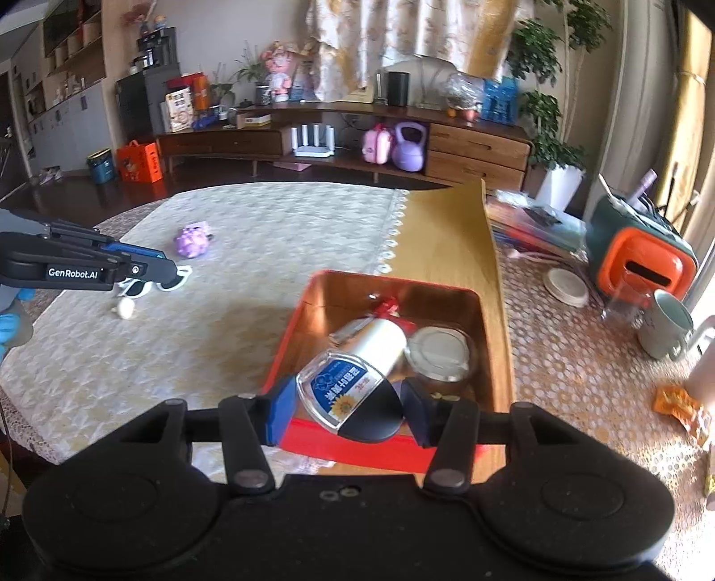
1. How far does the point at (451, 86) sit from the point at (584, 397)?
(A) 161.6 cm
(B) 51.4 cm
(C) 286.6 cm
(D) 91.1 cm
(A) 161.6 cm
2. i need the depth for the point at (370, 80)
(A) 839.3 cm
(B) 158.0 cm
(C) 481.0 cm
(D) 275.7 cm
(B) 158.0 cm
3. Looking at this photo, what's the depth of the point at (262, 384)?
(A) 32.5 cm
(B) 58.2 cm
(A) 32.5 cm
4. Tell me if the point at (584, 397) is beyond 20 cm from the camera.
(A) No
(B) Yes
(B) Yes
